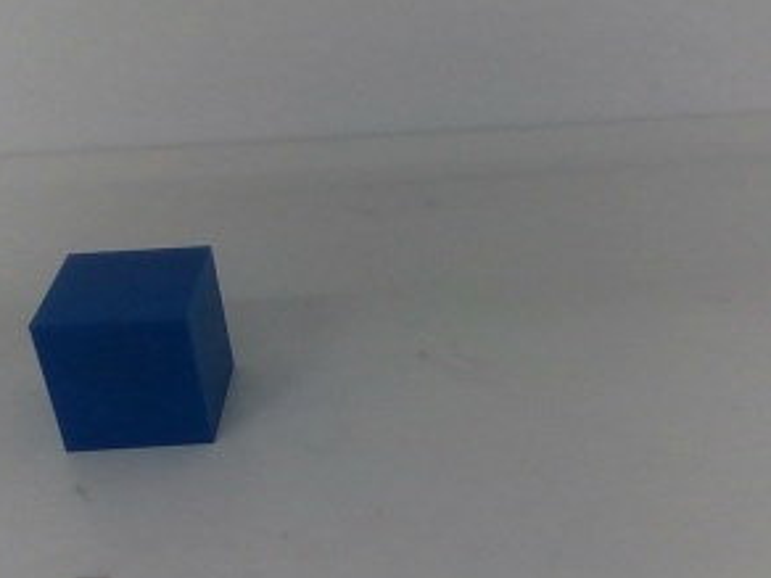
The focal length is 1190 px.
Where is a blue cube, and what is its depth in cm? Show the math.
Position in the image: (128, 325)
Opposite edges: (125, 250), (138, 445)
Size in the image = √((138 − 125)² + (445 − 250)²) = 195 px
Physical size ≈ 6.8 cm
Distance from the camera = focal length × physical size ÷ size in the image = 1190 × 6.8 ÷ 195 = 41.5 cm
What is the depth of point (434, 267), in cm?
50.9
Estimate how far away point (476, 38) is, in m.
0.62
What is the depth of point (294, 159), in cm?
61.6
